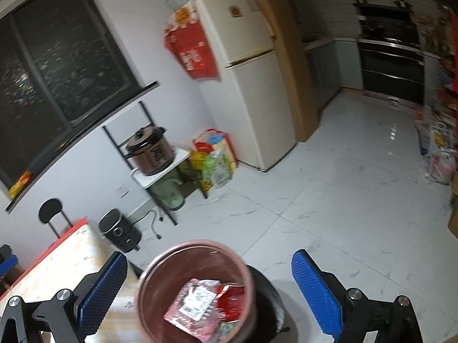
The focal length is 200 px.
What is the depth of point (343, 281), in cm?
78.5
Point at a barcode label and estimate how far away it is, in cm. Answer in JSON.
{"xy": [196, 302], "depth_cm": 42.1}
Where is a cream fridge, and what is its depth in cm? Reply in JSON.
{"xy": [248, 104], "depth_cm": 120.4}
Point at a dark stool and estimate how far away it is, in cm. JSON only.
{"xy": [51, 207], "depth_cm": 101.9}
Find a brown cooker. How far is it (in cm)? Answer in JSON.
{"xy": [149, 149], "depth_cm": 118.4}
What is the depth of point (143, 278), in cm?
42.5
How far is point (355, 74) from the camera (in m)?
1.741
